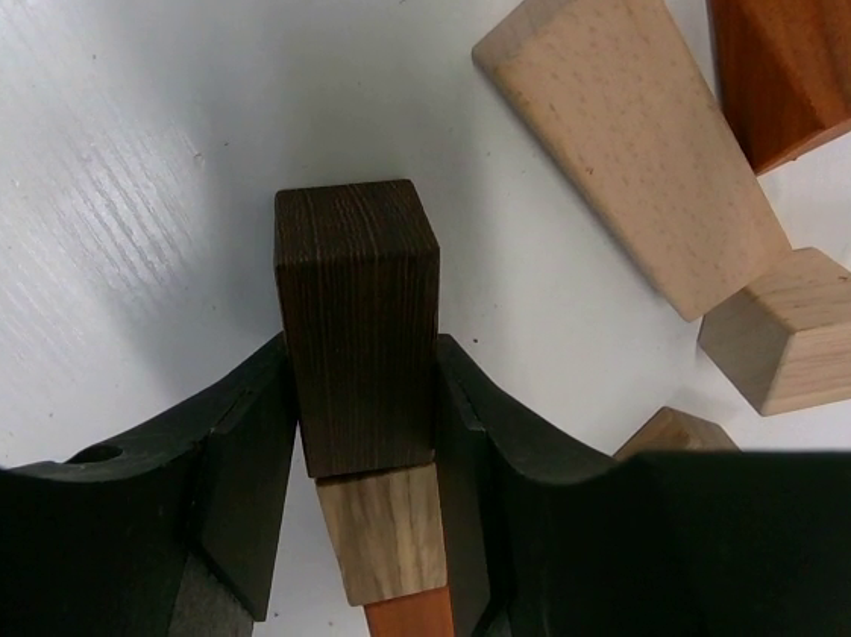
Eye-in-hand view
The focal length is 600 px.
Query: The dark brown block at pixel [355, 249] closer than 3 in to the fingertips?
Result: Yes
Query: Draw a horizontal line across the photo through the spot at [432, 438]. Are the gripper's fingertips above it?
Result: Yes.
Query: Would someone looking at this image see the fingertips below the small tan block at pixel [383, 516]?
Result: No.
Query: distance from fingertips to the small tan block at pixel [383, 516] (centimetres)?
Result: 4.3 cm in a straight line.
